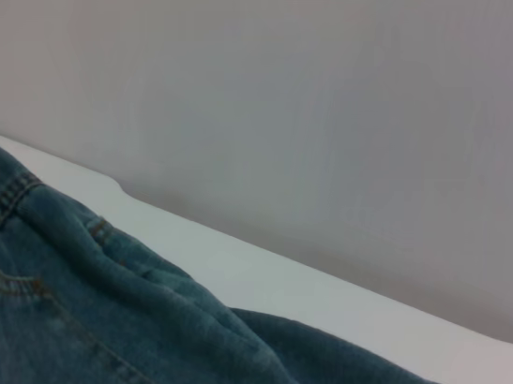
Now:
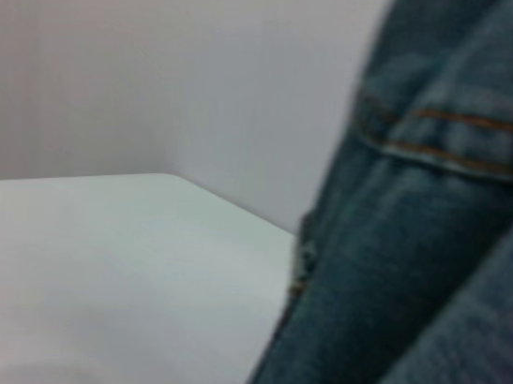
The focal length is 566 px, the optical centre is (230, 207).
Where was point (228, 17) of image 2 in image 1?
out of view
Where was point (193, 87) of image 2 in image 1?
out of view
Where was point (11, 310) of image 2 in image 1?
out of view
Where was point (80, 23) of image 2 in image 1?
out of view
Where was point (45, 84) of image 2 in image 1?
out of view
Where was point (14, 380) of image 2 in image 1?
out of view
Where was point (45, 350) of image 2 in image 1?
out of view
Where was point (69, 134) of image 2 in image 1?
out of view
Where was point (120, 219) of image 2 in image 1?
out of view
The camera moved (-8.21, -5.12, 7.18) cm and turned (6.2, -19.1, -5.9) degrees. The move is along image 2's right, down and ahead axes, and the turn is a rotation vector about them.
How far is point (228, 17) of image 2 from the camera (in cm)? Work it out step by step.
In image 1: out of view, so can't triangulate
Depth ≈ 63.1 cm
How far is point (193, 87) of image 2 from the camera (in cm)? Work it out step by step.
In image 1: out of view, so can't triangulate
Depth ≈ 68.6 cm
